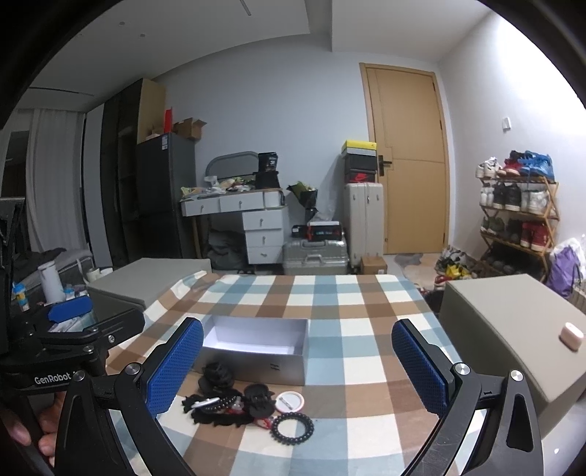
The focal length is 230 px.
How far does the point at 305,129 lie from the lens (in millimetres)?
2009

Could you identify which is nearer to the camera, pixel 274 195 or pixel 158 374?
pixel 158 374

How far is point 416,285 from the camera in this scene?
5.001 feet

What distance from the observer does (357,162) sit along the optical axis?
5.600ft

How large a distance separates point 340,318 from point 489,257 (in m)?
1.526

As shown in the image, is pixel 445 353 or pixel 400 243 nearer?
pixel 445 353

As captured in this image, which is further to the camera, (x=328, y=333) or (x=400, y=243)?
(x=400, y=243)

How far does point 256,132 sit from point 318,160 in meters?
0.703

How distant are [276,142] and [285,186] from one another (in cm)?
47.1

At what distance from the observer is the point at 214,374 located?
27.2 cm

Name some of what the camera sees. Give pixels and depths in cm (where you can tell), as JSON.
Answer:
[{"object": "white round badge", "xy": [289, 401], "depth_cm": 26.4}, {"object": "small pink case", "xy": [571, 336]}, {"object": "black coil ring", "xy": [292, 427]}]

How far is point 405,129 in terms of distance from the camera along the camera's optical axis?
1.896 meters

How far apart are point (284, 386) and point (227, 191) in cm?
185.8

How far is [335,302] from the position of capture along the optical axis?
0.547m

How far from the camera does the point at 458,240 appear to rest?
6.610 ft

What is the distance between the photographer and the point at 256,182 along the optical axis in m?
1.850

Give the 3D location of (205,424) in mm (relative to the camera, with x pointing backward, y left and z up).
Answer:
(-216, 124, -225)

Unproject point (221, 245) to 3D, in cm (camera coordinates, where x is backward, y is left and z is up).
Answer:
(-208.5, 75.1, 9.0)
